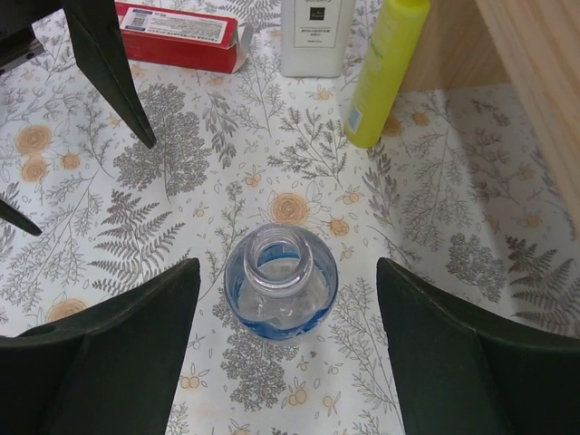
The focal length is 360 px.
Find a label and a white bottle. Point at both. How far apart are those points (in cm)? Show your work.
Label: pixel (141, 20), depth: about 41.5 cm
White bottle: pixel (314, 24), depth: about 36.8 cm
Offset across the image: about 20.3 cm
Depth offset = 41.5 - 36.8 = 4.7 cm
Total distance = sqrt(offset across the image^2 + depth offset^2) = sqrt(20.3^2 + 4.7^2) = 20.8 cm
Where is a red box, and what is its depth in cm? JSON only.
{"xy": [188, 40], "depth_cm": 40.8}
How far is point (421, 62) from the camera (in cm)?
39.5
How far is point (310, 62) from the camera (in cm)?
41.7
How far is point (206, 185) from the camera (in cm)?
38.6
